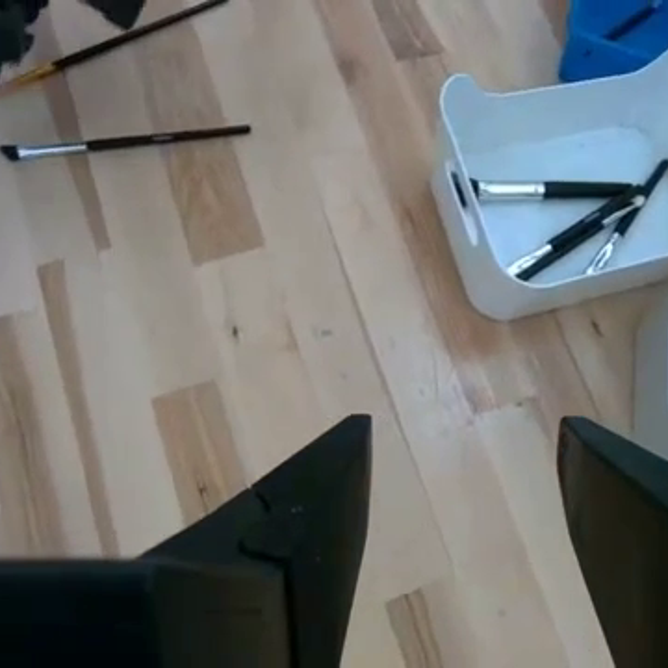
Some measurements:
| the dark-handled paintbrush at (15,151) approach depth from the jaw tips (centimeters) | 29.8 |
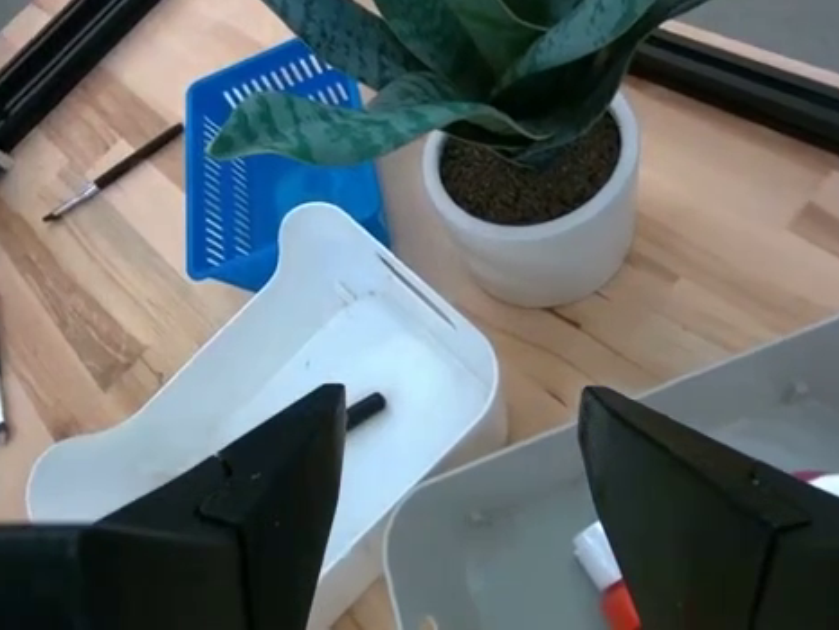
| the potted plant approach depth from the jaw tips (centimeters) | 11.9 |
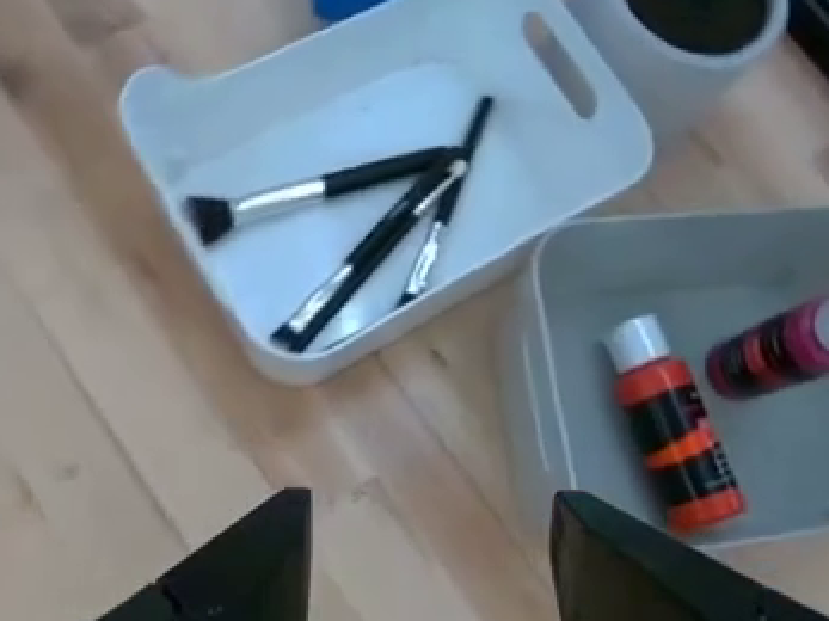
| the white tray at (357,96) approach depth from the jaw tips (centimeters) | 33.5 |
